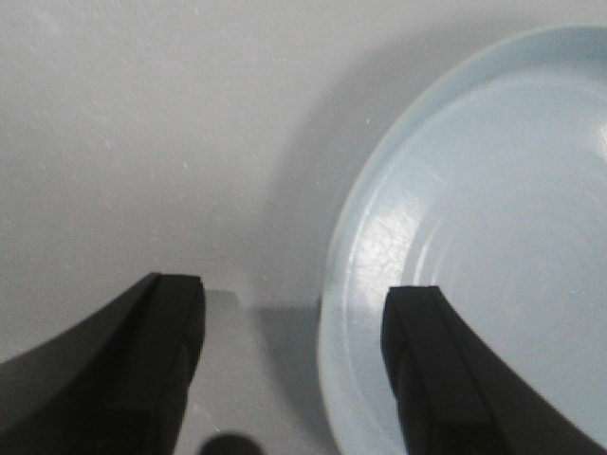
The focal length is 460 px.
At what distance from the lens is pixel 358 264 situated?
0.519 ft

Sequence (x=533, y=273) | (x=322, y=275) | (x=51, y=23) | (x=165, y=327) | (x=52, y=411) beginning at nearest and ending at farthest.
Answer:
(x=52, y=411), (x=165, y=327), (x=51, y=23), (x=322, y=275), (x=533, y=273)

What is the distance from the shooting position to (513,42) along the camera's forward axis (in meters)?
0.16

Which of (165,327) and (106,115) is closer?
(165,327)

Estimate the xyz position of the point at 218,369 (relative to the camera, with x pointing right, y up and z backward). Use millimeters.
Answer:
(-28, -53, -151)

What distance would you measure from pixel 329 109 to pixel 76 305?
0.317 ft

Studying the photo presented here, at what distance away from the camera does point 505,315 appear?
0.578 ft

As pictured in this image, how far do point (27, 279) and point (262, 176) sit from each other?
0.240 feet

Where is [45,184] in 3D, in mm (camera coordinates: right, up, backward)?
(-72, 6, -131)

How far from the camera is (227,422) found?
0.15 meters

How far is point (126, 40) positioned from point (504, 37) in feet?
0.40

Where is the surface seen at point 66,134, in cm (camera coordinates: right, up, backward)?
(-6.6, 2.0, -13.0)

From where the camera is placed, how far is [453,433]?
0.07 m

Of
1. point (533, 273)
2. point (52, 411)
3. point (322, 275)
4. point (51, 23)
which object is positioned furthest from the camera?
point (533, 273)

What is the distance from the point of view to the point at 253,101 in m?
0.14

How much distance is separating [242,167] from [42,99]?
57 millimetres

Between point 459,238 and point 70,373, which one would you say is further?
point 459,238

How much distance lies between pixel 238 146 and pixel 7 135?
0.06 m

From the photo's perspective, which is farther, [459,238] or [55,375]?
[459,238]

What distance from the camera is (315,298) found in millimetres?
156

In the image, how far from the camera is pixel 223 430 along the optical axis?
0.15 metres

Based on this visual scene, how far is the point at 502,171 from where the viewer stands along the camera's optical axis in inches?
6.59
